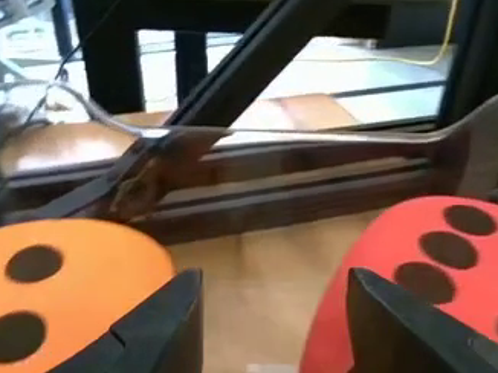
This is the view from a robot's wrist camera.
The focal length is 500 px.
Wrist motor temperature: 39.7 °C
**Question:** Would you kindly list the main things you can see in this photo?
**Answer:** Two rounded, spotted objects, dark gripper fingers, a black frame and a wooden-looking surface.

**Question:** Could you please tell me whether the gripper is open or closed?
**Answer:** The gripper is open, with its two fingers apart.

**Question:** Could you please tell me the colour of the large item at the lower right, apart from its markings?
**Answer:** It is red.

**Question:** Along the tool's pointing axis, how far past the tip is the red die at 495,304? Report lengths in mm. Just the number.
**Answer:** 21

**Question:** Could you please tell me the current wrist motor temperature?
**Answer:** The wrist motor temperature is 39.7 °C.

